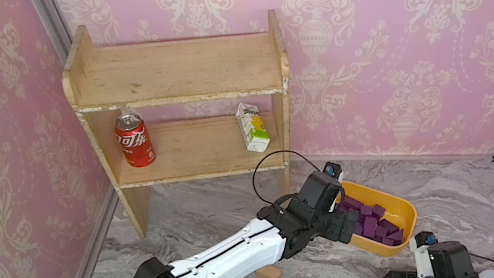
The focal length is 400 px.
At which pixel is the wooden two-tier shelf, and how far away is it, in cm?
(168, 111), 113.3 cm
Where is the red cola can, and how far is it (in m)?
(132, 134), 0.839 m
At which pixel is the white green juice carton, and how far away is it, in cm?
(256, 137), 90.5 cm
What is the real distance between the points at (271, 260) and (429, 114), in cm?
75.6
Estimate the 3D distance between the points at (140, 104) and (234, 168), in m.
0.257
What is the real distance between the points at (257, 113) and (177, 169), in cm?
23.5
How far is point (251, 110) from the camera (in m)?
0.975
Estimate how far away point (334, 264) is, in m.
0.998
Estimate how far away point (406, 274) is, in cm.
78.4
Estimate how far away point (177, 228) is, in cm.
106.8
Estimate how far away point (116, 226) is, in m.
1.081
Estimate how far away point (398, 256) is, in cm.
100.9
